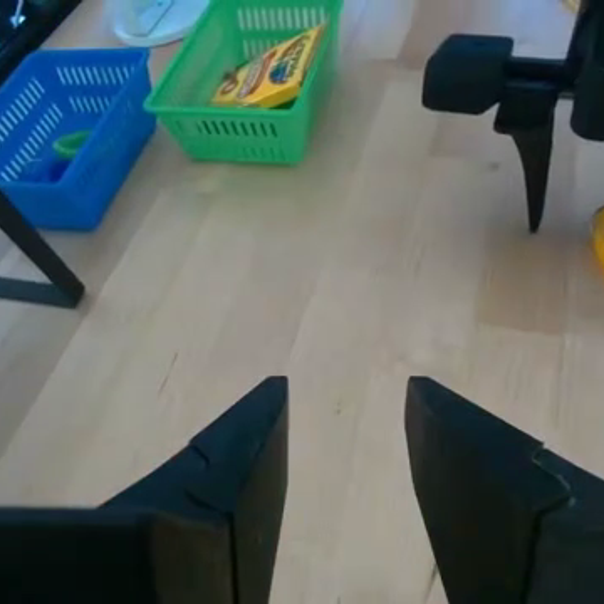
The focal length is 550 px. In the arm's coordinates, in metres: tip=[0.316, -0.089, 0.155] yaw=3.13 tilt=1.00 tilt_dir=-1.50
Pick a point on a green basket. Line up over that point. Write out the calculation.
Green basket: pixel (220, 133)
Spot straight below the gripper: (368, 572)
Error right in the image ≈ -0.080 m
Error up in the image ≈ 0.275 m
Image right, in the arm's axes = (cos(yaw), sin(yaw)) = (cos(3.13), sin(3.13)) = (-1.000, 0.012)
Image up, in the arm's axes = (-sin(yaw), cos(yaw)) = (-0.012, -1.000)
Move = error right × image right + error up × image up = -0.080 × (-1.000, 0.012) + 0.275 × (-0.012, -1.000) = (0.077, -0.276) m
Goal = tip + move = (0.316, -0.089) + (0.077, -0.276) = (0.393, -0.365) m
Distance to move = √(0.077² + (-0.276)²) = 0.287 m
Lined up to begin with (within 0.02 m)? 0.287 ≥ 0.02, so no
